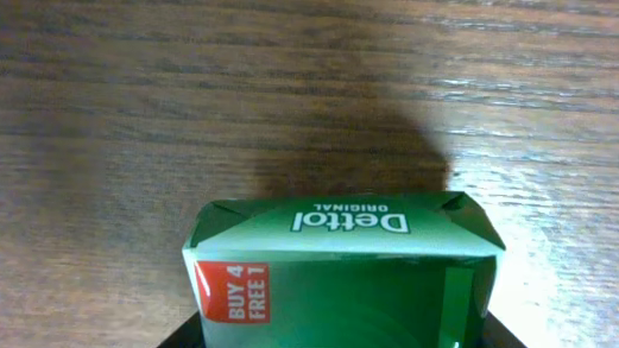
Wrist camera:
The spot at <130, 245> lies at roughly 9.9 cm from the camera.
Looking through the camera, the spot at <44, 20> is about 8.1 cm away.
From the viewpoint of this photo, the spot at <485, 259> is 6.3 cm away.
